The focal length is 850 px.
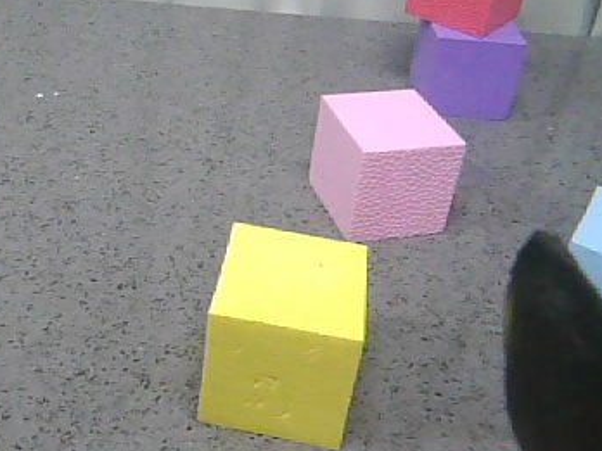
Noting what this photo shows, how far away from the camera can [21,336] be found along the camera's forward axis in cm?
38.8

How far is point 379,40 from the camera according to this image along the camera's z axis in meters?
0.705

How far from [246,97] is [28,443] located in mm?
319

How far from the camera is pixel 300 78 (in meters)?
0.633

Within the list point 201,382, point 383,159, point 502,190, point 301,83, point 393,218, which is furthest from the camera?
point 301,83

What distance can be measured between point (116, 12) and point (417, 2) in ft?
0.839

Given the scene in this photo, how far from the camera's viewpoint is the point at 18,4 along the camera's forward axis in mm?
682

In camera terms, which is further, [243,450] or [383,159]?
[383,159]

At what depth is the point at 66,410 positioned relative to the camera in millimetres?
358

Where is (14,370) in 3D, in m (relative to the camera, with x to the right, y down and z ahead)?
(-0.125, 0.064, 0.371)

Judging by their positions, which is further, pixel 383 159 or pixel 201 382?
pixel 383 159

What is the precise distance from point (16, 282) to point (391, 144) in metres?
0.204

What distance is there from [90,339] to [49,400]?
3.9 centimetres

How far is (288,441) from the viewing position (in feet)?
1.188

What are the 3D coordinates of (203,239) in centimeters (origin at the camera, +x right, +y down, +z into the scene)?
(-5.3, 0.8, 46.2)

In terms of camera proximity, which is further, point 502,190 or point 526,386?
point 502,190

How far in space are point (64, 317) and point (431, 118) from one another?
0.226 meters

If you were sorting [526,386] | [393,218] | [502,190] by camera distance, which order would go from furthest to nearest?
[502,190] → [393,218] → [526,386]

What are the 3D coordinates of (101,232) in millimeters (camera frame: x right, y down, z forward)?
(-108, 4, 454)

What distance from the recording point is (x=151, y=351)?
391 mm

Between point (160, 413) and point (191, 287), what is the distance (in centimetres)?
8.1

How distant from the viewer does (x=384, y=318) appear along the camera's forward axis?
1.412ft

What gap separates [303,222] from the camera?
1.599 ft
